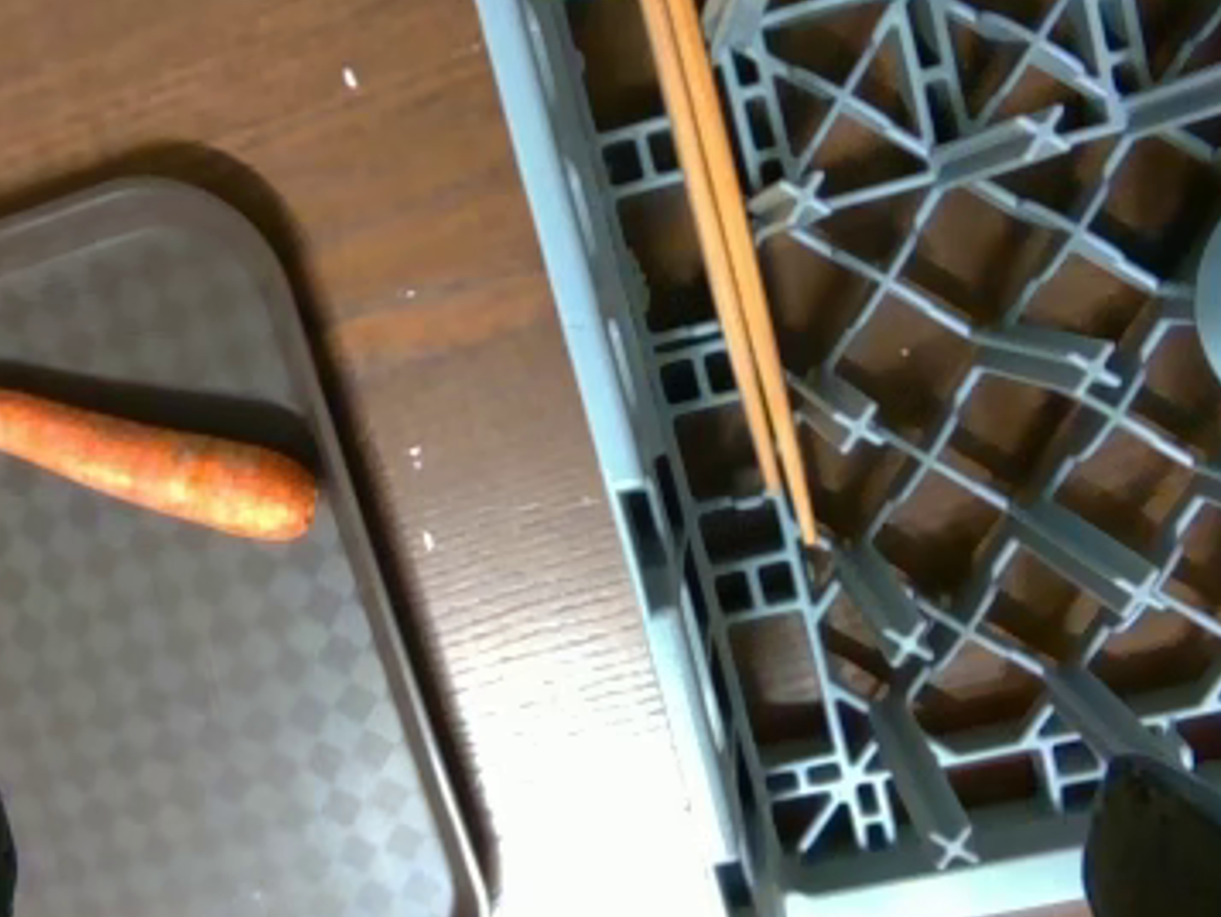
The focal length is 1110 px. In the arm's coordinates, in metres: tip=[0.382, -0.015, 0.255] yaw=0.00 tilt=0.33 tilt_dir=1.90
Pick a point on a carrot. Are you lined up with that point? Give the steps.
Carrot: at (217, 484)
Going straight down, the gripper lands at: (605, 517)
Error right in the picture: about -0.125 m
Error up in the picture: about -0.007 m, after correcting for the viewing angle (in raw pixels, the point is above the landing spot)
Picture right, in the arm's axes = (cos(yaw), sin(yaw)) = (cos(0.00), sin(0.00)) = (1.000, 0.000)
Picture up, in the arm's axes = (-sin(yaw), cos(yaw)) = (0.000, 1.000)
Move = error right * picture right + error up * picture up = -0.125 * (1.000, 0.000) + (-0.007) * (0.000, 1.000) = (-0.125, -0.007) m
New position = tip + move = (0.382, -0.015) + (-0.125, -0.007) = (0.257, -0.022) m
Distance to move = sqrt((-0.125)^2 + (-0.007)^2) = 0.125 m
Lined up (within 0.02 m)? 0.125 >= 0.02, so no
